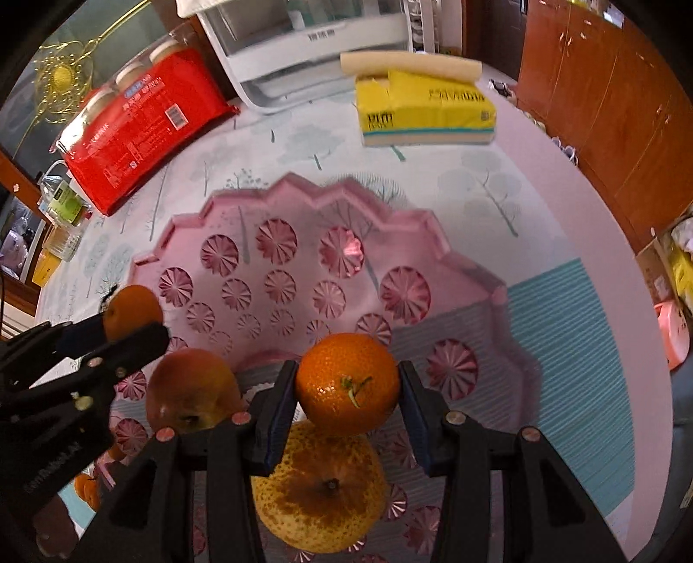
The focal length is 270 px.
The camera sees the point at (276,499) at a depth of 8 centimeters.
The camera sees the point at (498,414) at a depth of 9 centimeters.
The camera sees the point at (239,364) at a depth of 17 centimeters.
The camera sees the point at (426,286) at a depth of 12 centimeters.
The camera sees the point at (489,174) at a depth of 20 centimeters.
The camera sees the point at (565,382) at a depth of 13 centimeters.
As the crow flies, the point at (276,499) to the point at (498,414) is 10 centimeters.
A straight line from the point at (239,364) to the point at (565,382) would be 23 centimeters long.
